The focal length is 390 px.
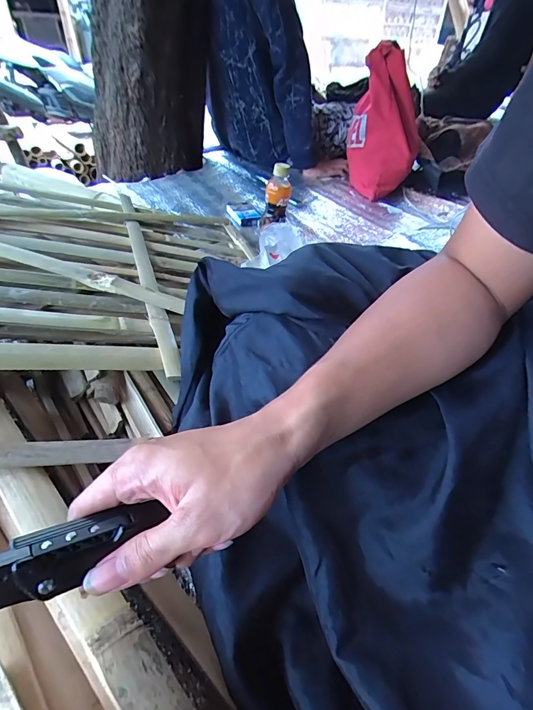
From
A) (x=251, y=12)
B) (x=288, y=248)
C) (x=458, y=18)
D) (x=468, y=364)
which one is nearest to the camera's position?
(x=468, y=364)

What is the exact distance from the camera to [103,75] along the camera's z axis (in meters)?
0.91

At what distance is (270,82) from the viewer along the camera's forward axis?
101.4 centimetres

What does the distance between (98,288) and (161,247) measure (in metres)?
0.20

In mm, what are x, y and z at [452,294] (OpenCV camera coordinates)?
(145, -47, 301)

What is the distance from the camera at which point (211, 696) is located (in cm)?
30.1

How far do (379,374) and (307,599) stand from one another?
0.599 feet

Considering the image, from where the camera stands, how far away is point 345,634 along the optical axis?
0.826 feet

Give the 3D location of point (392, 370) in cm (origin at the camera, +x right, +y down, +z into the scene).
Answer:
(9.1, 1.1, 27.9)

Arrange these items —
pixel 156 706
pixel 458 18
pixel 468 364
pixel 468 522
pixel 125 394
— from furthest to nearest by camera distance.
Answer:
pixel 458 18 → pixel 125 394 → pixel 468 364 → pixel 468 522 → pixel 156 706

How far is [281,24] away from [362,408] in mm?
1027

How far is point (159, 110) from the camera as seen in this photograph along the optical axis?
39.15 inches

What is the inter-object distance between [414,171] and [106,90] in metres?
0.84

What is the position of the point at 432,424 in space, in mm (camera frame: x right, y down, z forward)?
(131, 55, 306)

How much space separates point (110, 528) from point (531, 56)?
2.42 metres

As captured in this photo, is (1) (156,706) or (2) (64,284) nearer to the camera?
(1) (156,706)

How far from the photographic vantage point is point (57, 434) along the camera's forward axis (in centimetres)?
40.6

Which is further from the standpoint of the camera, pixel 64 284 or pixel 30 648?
pixel 64 284

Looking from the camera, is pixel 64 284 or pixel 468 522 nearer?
pixel 468 522

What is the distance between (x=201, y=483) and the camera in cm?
20.1

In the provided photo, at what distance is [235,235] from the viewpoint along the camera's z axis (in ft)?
2.48

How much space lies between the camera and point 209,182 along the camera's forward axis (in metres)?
1.03

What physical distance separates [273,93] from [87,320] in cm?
93.1
